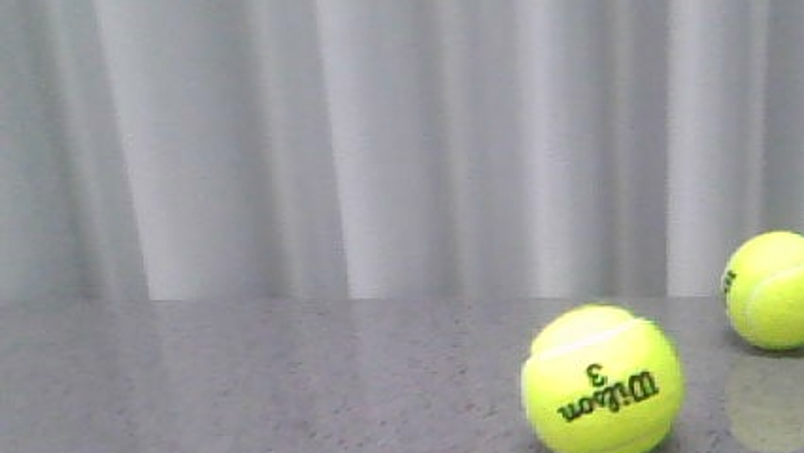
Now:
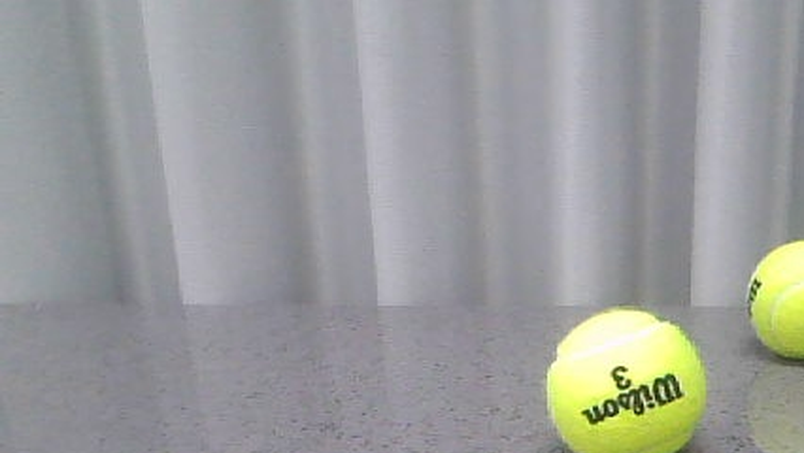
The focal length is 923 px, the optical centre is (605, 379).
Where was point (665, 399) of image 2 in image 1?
[641, 395]
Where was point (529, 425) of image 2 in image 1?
[505, 421]
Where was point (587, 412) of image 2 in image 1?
[563, 410]
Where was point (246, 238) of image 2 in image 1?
[214, 232]
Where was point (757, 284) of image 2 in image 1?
[732, 275]
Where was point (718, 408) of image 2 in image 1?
[695, 401]
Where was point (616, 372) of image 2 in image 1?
[590, 370]
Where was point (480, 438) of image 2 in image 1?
[456, 435]
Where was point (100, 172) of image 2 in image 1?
[63, 166]
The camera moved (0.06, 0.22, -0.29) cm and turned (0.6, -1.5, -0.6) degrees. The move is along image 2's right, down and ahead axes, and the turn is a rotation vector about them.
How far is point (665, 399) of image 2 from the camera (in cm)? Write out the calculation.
Match in image 1: (641, 395)
Lens distortion: small
With the camera's turn undone = (641, 395) rotated by (-0.6, 1.5, 0.6) degrees = (665, 405)
Disparity in y = 405 - 399 = 6 px, too small to triangulate
Estimated depth ≈ 37.6 cm
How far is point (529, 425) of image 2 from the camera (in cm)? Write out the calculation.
Match in image 1: (505, 421)
Lens distortion: small
With the camera's turn undone = (505, 421) rotated by (-0.6, 1.5, 0.6) degrees = (529, 430)
Disparity in y = 430 - 425 = 5 px, too small to triangulate
Estimated depth ≈ 45.6 cm
